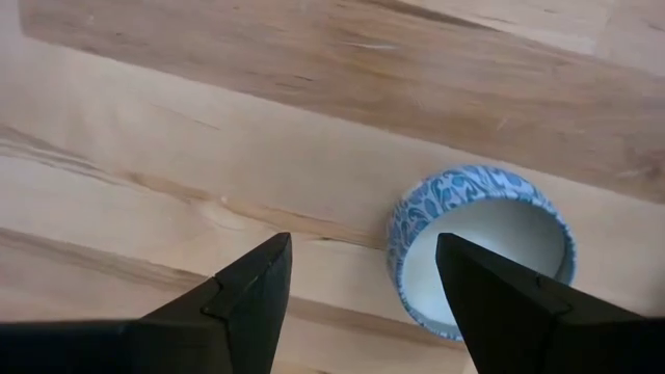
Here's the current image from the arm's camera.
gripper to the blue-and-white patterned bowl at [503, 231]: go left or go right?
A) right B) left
A
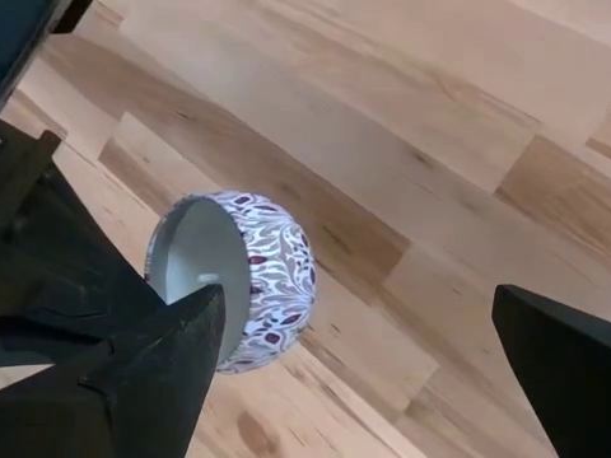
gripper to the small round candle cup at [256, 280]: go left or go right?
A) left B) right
A
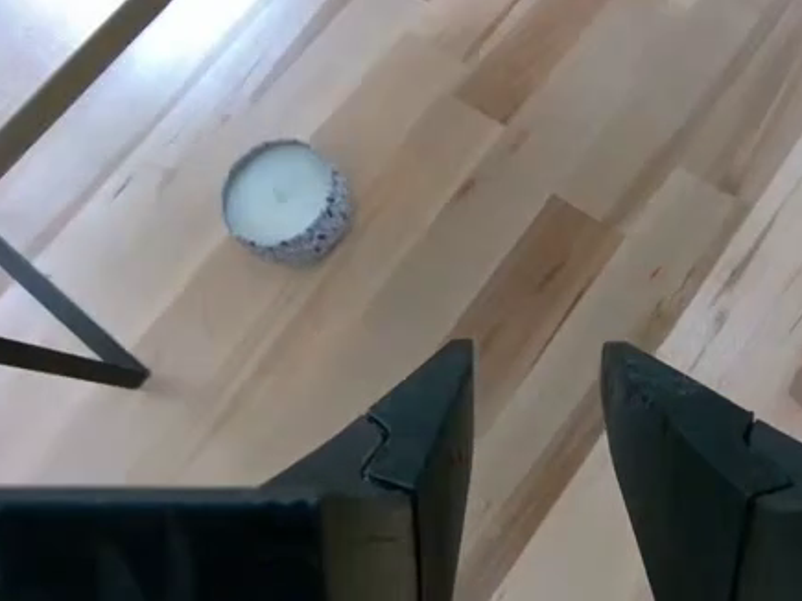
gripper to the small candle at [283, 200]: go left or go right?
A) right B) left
B
